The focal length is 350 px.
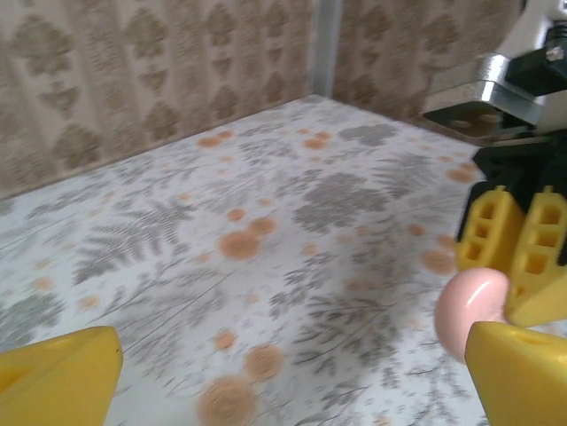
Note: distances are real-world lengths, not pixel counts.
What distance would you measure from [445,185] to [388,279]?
23.1 centimetres

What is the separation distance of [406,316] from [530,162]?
18.3 centimetres

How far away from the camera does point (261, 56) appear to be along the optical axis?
70.1 cm

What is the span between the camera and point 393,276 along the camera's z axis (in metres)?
0.358

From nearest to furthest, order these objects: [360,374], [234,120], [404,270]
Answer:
[360,374], [404,270], [234,120]

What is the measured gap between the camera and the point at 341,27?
0.772m

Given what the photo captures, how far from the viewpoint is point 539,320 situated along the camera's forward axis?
16.0 cm

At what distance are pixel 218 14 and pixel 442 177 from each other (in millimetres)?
462

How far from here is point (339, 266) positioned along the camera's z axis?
36.5cm

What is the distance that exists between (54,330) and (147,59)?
0.416m

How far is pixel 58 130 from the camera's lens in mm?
481

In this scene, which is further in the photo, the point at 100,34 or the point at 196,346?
the point at 100,34

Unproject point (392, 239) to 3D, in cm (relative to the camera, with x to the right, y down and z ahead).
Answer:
(12.4, 3.0, 40.6)

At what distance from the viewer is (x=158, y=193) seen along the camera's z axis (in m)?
0.458

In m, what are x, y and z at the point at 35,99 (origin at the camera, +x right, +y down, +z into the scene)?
(-0.327, -0.148, 0.445)

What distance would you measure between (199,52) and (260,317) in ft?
1.588

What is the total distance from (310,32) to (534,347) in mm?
833

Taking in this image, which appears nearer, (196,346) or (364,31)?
(196,346)

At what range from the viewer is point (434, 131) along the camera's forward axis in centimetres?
71.4

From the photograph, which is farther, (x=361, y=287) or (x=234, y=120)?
(x=234, y=120)

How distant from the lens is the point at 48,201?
0.435 metres

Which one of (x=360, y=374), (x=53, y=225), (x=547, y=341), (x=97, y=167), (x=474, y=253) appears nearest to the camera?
(x=547, y=341)

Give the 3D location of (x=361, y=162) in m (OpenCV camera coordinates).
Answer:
(0.119, -0.081, 0.553)
